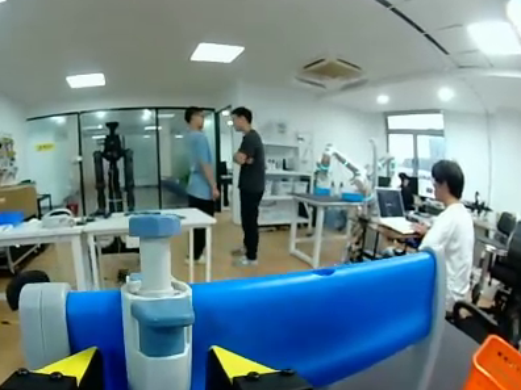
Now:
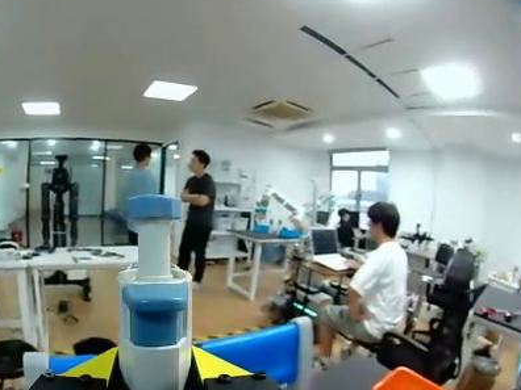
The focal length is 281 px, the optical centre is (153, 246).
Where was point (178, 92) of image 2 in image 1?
[225, 54]
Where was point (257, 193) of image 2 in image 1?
[315, 155]
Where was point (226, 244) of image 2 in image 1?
[287, 209]
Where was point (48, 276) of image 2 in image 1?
[105, 245]
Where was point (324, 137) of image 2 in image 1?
[378, 97]
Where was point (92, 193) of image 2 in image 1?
[147, 165]
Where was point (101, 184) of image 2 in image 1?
[156, 154]
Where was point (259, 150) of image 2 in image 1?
[314, 111]
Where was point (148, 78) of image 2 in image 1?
[191, 41]
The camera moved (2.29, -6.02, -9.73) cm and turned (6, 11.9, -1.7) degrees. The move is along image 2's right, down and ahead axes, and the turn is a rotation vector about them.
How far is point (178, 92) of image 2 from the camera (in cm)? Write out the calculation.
Same point in image 1: (225, 54)
Lens distortion: too large to triangulate
Estimated depth ≈ 339.1 cm
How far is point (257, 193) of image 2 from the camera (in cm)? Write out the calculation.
Same point in image 1: (315, 155)
Lens distortion: too large to triangulate
Estimated depth ≈ 500.9 cm
